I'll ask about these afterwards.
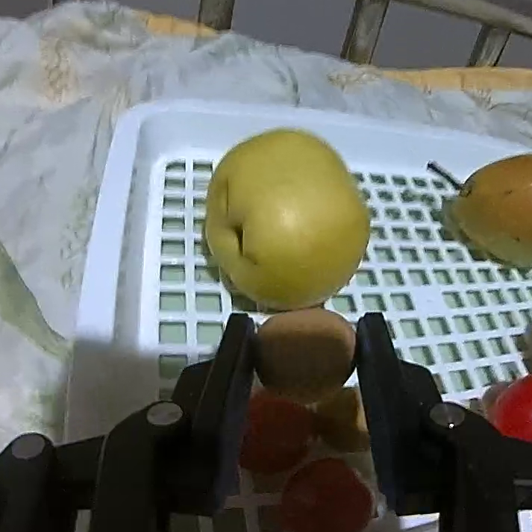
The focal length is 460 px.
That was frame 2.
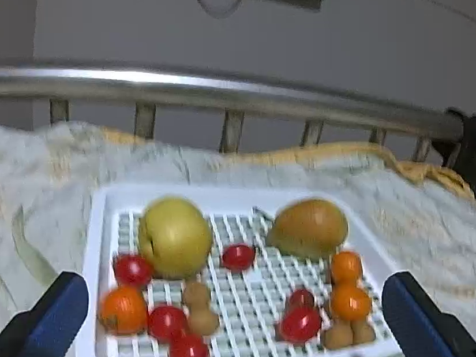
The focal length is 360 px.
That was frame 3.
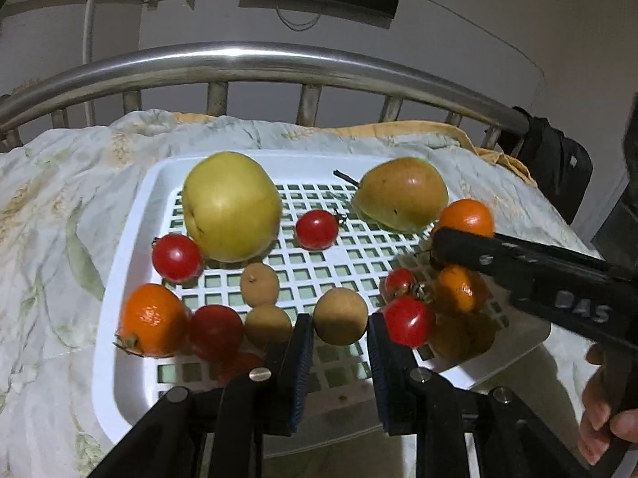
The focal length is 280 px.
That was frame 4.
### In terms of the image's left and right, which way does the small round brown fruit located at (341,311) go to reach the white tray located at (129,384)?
left

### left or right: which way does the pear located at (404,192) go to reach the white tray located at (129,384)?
left

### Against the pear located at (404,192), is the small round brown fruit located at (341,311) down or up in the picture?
down

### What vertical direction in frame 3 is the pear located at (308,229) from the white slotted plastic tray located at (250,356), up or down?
up

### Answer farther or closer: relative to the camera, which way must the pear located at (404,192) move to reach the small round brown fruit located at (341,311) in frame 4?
closer

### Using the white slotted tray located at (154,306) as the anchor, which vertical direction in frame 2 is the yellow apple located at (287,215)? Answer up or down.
up

